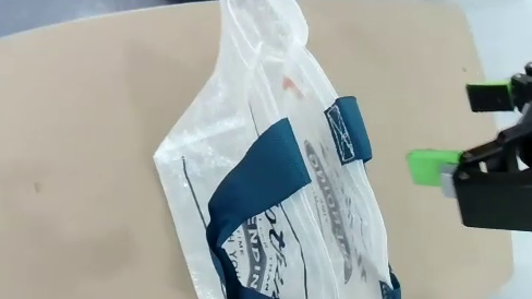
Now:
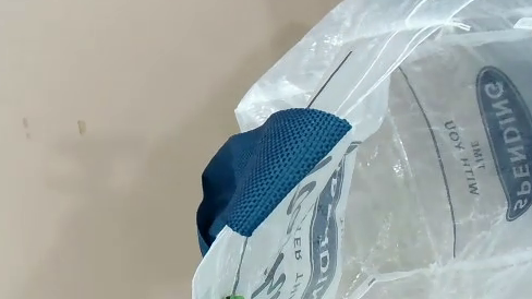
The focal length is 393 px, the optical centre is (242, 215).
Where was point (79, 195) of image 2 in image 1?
[39, 247]
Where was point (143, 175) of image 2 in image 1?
[91, 229]
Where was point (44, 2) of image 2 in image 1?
[3, 78]
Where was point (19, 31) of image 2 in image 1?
out of view
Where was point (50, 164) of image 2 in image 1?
[14, 221]
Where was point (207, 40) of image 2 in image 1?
[140, 116]
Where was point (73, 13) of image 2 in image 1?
[29, 90]
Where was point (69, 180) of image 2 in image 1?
[30, 234]
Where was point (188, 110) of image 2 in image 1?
[126, 175]
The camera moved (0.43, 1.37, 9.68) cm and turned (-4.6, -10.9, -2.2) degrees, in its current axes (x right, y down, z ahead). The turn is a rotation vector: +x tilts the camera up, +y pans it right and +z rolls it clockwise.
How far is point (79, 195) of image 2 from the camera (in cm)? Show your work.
Match in image 1: (39, 247)
Lens distortion: too large to triangulate
Depth ≈ 36.5 cm
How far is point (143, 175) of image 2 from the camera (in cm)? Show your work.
Match in image 1: (91, 229)
Lens distortion: too large to triangulate
Depth ≈ 37.3 cm
